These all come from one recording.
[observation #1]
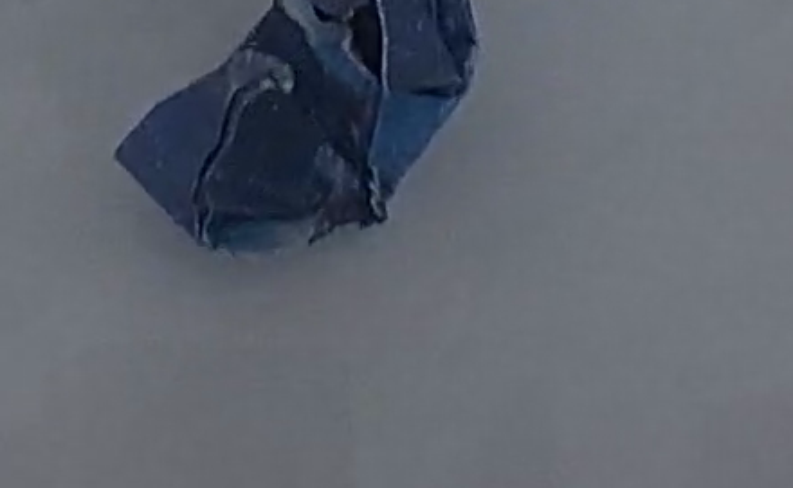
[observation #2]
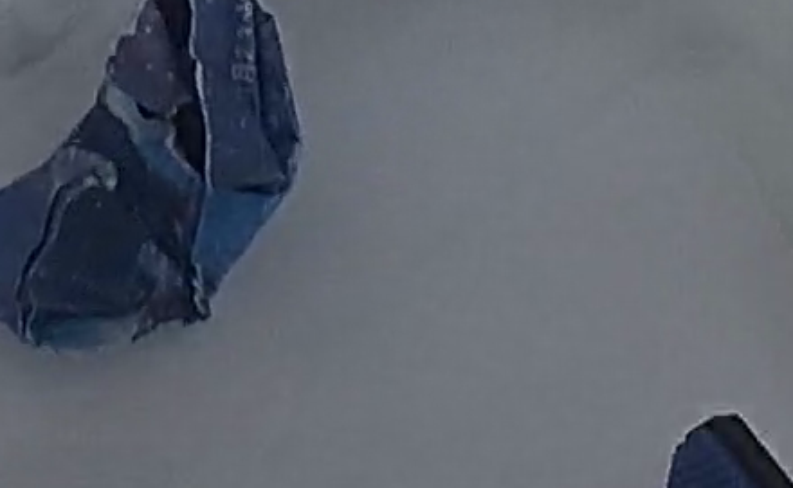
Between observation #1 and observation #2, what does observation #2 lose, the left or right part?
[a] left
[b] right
a
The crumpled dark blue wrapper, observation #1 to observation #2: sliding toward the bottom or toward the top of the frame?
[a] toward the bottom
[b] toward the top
a
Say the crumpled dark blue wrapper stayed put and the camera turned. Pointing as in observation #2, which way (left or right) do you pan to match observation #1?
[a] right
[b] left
b
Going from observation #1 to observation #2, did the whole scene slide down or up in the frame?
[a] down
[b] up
a
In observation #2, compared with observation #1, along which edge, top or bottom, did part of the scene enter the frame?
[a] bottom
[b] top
b
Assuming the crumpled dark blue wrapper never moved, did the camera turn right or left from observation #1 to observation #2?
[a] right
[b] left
a
